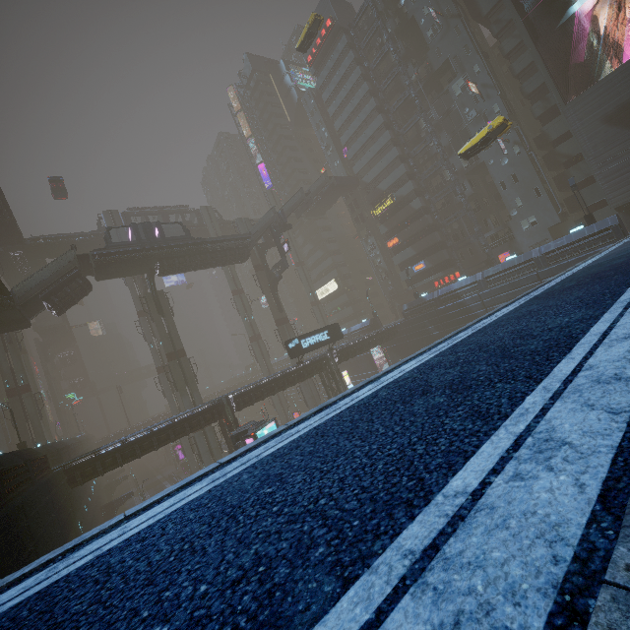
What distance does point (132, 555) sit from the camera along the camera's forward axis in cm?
272

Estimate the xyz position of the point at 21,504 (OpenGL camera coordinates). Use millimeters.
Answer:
(-11565, -7458, -12398)

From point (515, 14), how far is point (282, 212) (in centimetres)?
3480

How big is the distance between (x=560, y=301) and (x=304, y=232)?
235 feet

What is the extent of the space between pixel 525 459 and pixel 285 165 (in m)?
83.1

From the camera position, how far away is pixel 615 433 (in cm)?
181

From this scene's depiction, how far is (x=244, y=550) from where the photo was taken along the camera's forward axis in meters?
2.09

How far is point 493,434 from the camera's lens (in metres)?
2.30

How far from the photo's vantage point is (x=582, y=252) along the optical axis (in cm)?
2864

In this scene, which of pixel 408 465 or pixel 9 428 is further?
pixel 9 428

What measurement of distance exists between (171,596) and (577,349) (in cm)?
419

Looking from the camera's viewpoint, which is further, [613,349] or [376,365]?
[376,365]

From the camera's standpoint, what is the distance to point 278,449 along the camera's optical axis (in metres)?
4.20

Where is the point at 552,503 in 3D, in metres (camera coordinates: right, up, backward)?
(1.11, -0.88, -1.47)

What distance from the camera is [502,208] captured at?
46.8 meters

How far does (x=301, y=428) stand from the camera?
4.82 metres

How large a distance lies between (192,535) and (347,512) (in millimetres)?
1475

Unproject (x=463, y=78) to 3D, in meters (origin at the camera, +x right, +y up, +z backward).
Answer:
(20.03, 32.01, -42.59)

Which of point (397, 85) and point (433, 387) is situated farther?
point (397, 85)

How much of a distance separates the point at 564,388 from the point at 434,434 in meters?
1.11

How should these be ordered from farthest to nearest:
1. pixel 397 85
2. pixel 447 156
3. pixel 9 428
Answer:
pixel 9 428 > pixel 397 85 > pixel 447 156

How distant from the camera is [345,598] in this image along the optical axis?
1.39 meters

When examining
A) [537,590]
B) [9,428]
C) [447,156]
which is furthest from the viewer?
[9,428]
